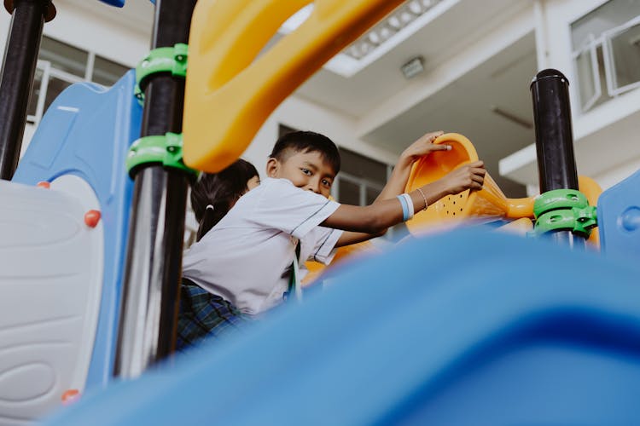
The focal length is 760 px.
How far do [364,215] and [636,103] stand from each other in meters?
3.21

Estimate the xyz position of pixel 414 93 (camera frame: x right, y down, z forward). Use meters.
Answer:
(0.69, -0.88, 5.61)

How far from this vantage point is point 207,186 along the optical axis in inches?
52.2

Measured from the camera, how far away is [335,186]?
18.9 feet

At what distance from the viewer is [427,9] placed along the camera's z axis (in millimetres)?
5062

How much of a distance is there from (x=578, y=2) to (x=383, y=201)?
385 cm

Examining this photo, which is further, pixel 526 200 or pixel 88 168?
pixel 526 200

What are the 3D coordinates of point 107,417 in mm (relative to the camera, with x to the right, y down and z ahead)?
(-60, 58, 216)

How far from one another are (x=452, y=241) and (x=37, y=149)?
29.7 inches

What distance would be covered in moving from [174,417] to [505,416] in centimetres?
11

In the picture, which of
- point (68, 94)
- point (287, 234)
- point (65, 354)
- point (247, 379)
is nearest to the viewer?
point (247, 379)

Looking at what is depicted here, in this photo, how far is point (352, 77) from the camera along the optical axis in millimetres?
5516

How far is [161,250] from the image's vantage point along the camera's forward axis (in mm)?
530

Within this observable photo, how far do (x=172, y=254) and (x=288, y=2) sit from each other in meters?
0.21

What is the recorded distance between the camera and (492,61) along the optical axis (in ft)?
16.8

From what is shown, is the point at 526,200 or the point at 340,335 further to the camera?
the point at 526,200

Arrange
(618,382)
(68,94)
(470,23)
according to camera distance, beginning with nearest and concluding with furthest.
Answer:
(618,382), (68,94), (470,23)

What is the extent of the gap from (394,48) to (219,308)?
4.45m

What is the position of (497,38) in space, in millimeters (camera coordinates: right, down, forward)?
(1179, -1156, 5051)

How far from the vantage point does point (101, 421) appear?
215 mm

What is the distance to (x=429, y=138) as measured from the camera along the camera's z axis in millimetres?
1184

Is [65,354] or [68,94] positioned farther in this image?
[68,94]

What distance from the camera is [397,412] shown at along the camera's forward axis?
0.71ft
